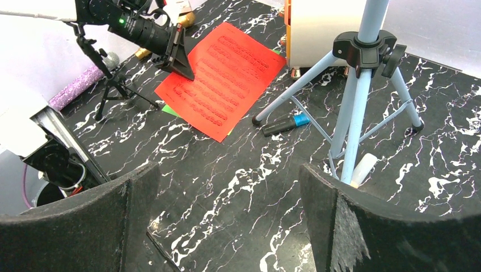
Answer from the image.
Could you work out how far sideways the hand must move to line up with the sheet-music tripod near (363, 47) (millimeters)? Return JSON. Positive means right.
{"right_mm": 135}
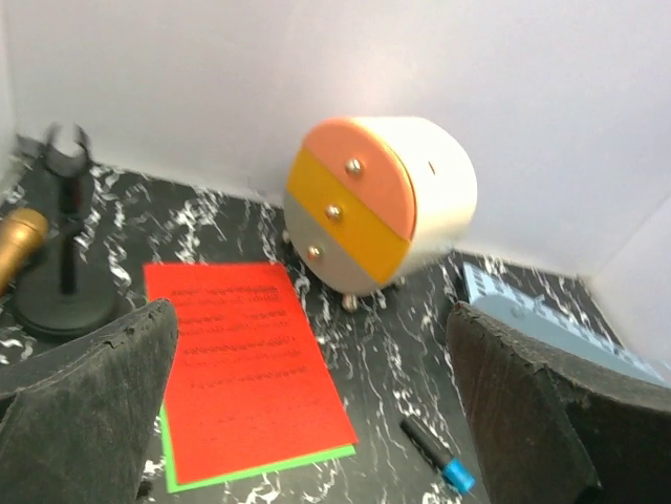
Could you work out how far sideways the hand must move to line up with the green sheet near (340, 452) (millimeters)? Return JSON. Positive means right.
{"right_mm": 28}
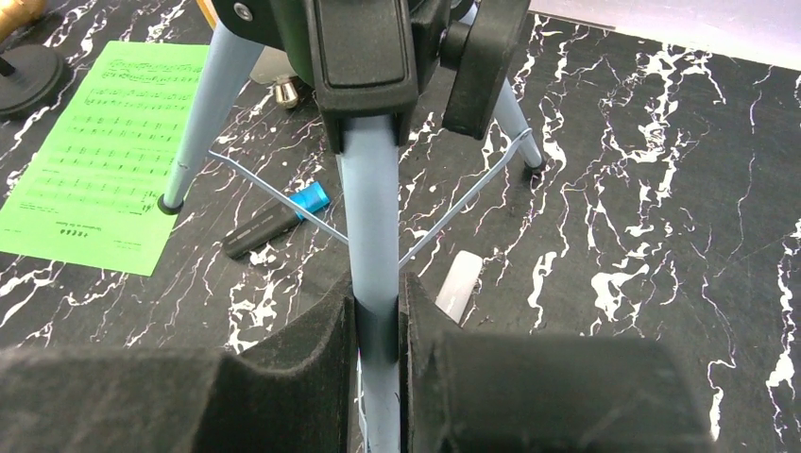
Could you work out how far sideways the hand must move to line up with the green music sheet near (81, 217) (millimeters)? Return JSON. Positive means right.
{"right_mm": -322}
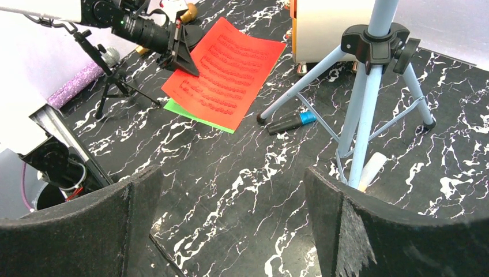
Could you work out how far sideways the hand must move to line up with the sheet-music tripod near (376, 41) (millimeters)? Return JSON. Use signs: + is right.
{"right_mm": 135}
